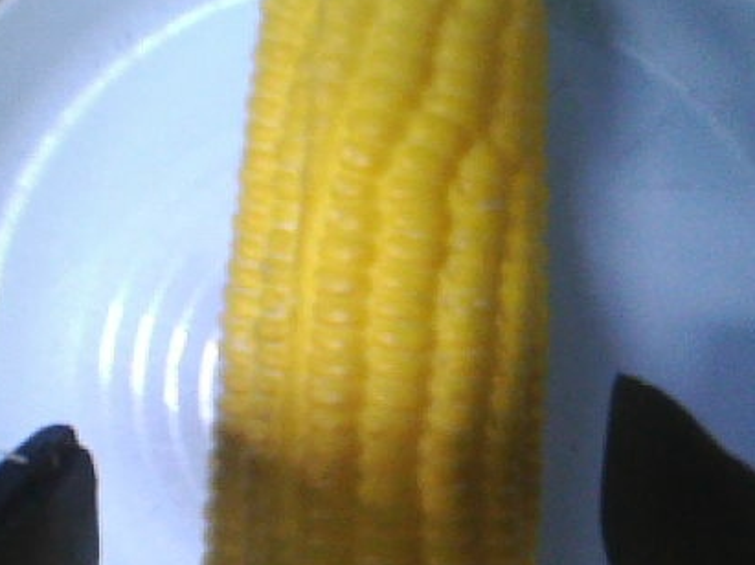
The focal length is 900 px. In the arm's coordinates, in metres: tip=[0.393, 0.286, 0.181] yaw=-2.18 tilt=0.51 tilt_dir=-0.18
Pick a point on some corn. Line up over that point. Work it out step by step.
Corn: at (373, 505)
Going straight down, the gripper lands at: (360, 485)
Error right in the image ≈ 0.002 m
Error up in the image ≈ -0.002 m
Image right, in the arm's axes = (cos(yaw), sin(yaw)) = (cos(-2.18), sin(-2.18)) = (-0.572, -0.820)
Image up, in the arm's axes = (-sin(yaw), cos(yaw)) = (0.820, -0.572)
Move = error right · image right + error up · image up = 0.002 · (-0.572, -0.820) + (-0.002) · (0.820, -0.572) = (-0.003, 0.000) m
New position = tip + move = (0.393, 0.286) + (-0.003, 0.000) = (0.390, 0.286) m
Distance to move = √((-0.003)² + 0.000²) = 0.003 m
Lined up before the move (within 0.02 m)? 0.003 < 0.02, so yes
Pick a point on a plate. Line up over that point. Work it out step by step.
Plate: at (741, 266)
Going straight down, the gripper lands at: (360, 485)
Error right in the image ≈ 0.055 m
Error up in the image ≈ 0.028 m
Image right, in the arm's axes = (cos(yaw), sin(yaw)) = (cos(-2.18), sin(-2.18)) = (-0.572, -0.820)
Image up, in the arm's axes = (-sin(yaw), cos(yaw)) = (0.820, -0.572)
Move = error right · image right + error up · image up = 0.055 · (-0.572, -0.820) + 0.028 · (0.820, -0.572) = (-0.008, -0.061) m
New position = tip + move = (0.393, 0.286) + (-0.008, -0.061) = (0.385, 0.225) m
Distance to move = √((-0.008)² + (-0.061)²) = 0.062 m
Lined up before the move (within 0.02 m)? 0.062 ≥ 0.02, so no
